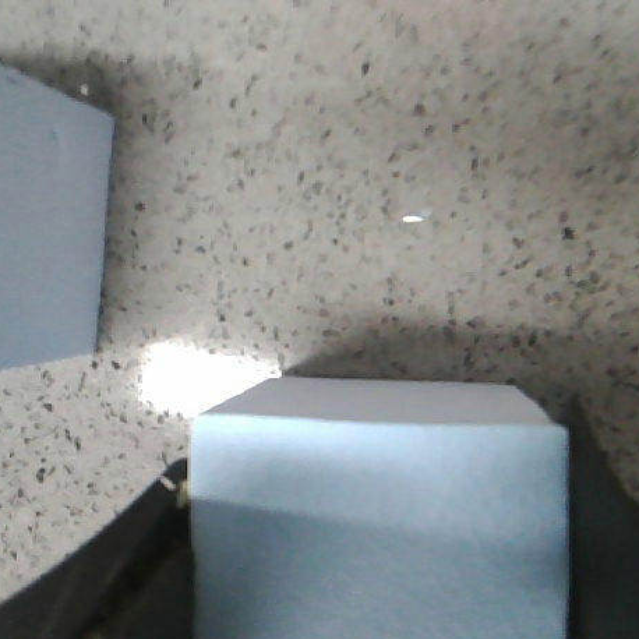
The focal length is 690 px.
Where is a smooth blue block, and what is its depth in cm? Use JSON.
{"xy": [13, 152], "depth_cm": 13.8}
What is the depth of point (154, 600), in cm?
8.8
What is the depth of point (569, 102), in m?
0.157
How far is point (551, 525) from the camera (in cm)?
10.2
